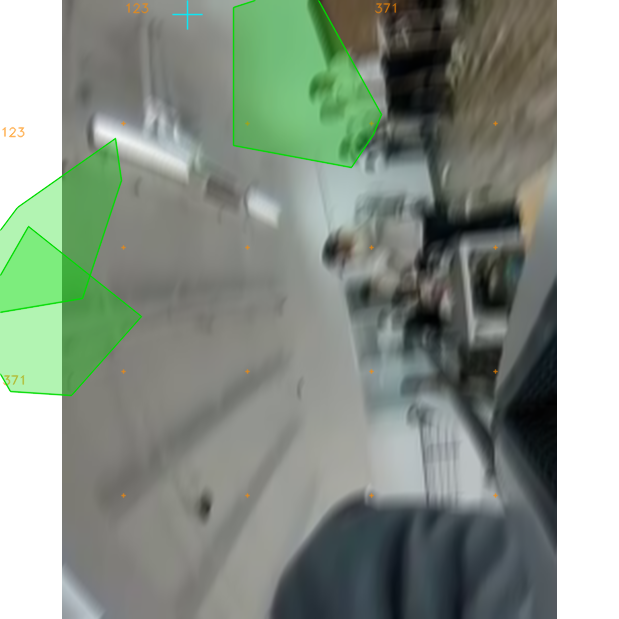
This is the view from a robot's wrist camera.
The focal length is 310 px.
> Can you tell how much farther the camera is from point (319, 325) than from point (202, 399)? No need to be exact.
About 2.5 meters.
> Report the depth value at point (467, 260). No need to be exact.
About 2.1 meters.
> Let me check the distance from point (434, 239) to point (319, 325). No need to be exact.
About 3.8 meters.
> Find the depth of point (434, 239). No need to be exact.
About 2.4 meters.
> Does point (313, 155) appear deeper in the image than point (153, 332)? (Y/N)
Y.
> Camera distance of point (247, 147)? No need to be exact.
About 5.6 meters.
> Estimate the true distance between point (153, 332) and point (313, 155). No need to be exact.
About 4.6 meters.
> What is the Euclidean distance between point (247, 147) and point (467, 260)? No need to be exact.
About 4.9 meters.
